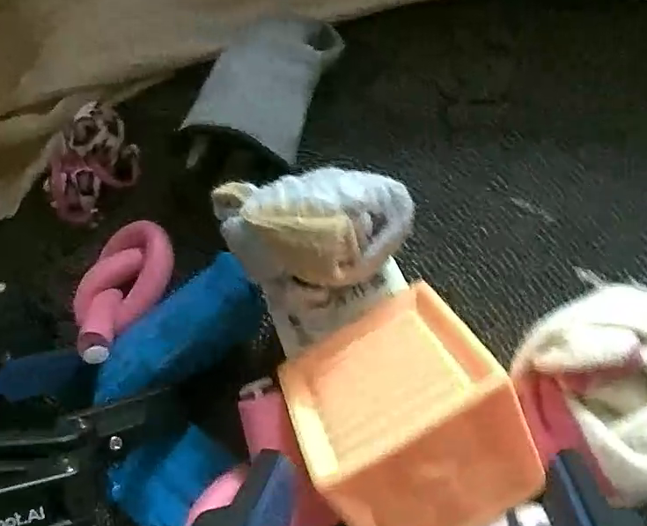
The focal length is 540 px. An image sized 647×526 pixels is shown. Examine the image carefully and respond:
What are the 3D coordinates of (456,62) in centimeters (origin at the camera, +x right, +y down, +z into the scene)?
(6.8, -11.1, 27.4)

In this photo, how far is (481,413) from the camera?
0.12 m

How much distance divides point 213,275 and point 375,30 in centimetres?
19.2

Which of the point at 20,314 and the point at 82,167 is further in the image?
the point at 82,167

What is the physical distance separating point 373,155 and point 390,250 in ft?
0.37

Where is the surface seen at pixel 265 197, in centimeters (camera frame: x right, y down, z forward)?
(-1.6, -1.8, 14.5)

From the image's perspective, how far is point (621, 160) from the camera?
0.21m

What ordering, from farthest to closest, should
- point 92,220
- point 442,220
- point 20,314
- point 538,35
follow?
point 92,220, point 538,35, point 20,314, point 442,220

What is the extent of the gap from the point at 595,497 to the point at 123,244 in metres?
0.23

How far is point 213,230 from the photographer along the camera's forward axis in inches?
10.42

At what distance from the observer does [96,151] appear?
0.29m

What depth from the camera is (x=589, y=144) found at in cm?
22.3

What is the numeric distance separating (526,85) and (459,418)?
0.20m

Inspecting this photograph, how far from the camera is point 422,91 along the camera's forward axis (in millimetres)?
269

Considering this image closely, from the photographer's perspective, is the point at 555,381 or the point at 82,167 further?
the point at 82,167

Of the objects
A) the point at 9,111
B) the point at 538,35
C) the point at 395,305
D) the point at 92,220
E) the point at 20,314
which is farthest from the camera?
the point at 9,111

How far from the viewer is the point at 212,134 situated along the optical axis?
0.773ft

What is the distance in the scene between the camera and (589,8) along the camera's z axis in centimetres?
27.2

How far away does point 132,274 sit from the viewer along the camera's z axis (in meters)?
0.24

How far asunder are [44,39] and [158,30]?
93 millimetres

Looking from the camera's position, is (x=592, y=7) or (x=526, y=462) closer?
(x=526, y=462)

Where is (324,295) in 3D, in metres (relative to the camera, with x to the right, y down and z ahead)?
(0.000, 0.009, 0.157)

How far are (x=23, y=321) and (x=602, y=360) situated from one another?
0.841 feet
